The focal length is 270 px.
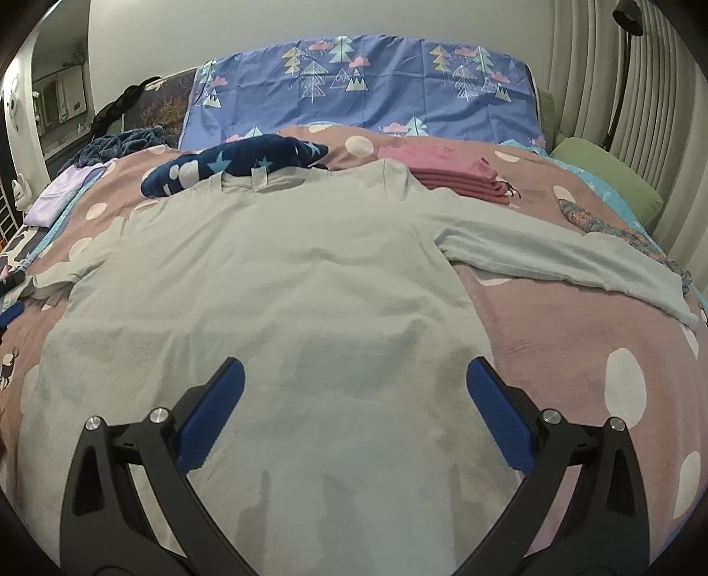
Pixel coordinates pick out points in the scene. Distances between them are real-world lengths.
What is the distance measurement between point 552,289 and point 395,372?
0.551 feet

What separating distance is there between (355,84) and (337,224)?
2.840 ft

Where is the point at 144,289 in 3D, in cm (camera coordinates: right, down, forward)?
(-21.9, 0.8, 22.3)

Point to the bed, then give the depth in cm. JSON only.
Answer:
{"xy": [575, 355], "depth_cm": 15.6}

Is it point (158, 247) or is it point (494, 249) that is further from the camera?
point (158, 247)

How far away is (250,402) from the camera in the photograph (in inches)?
6.00

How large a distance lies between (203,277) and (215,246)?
0.158 ft

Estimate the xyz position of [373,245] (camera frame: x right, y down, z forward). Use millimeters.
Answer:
(18, -35, 256)

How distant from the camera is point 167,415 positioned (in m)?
0.062

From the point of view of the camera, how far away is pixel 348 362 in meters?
0.173

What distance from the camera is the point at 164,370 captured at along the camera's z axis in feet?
0.529

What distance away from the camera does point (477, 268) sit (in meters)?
0.229

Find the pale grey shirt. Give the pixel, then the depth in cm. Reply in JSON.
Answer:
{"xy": [275, 275], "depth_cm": 23.4}

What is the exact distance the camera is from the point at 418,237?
0.815ft

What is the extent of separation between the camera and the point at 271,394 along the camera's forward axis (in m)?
0.157

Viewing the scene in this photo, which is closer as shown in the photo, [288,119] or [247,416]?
[247,416]

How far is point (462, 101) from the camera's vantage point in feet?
2.700

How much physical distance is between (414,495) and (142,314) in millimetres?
262

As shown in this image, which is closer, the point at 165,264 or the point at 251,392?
the point at 251,392
